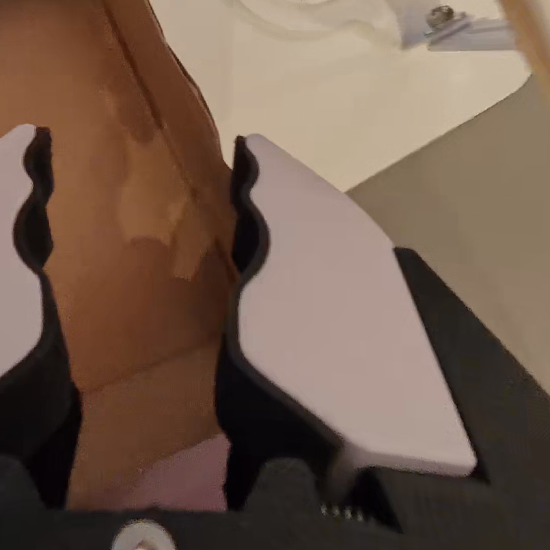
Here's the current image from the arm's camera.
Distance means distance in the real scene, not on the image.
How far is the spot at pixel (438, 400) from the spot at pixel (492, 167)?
0.250 meters.
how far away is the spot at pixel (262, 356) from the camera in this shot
0.077 meters.
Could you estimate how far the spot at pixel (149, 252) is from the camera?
0.172 meters.
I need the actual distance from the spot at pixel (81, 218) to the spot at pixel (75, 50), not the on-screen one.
0.054 meters.
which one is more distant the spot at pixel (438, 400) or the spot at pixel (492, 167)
The spot at pixel (492, 167).
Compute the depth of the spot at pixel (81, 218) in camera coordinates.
0.167 meters.
